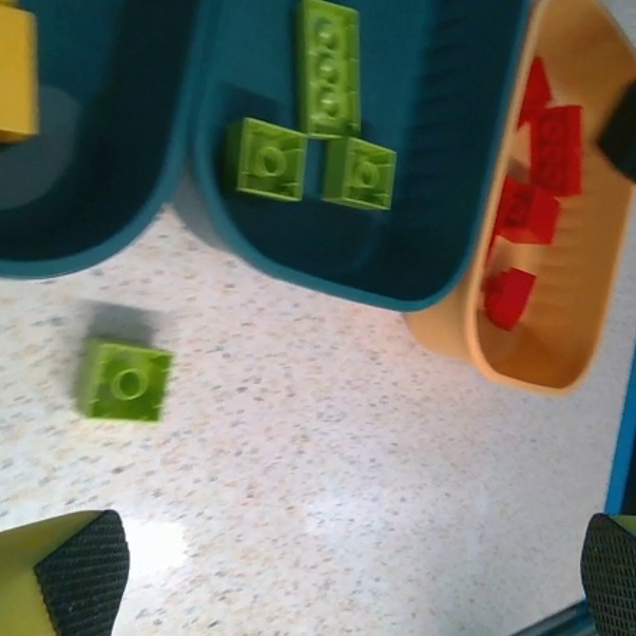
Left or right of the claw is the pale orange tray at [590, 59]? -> Right.
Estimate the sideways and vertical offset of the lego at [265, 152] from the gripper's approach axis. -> Left by 42 mm, up by 32 mm.
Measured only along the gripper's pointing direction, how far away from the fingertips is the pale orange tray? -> 366 mm.
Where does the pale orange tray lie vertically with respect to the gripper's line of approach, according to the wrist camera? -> Up by 70 mm.
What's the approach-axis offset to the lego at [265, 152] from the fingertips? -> 200 mm.
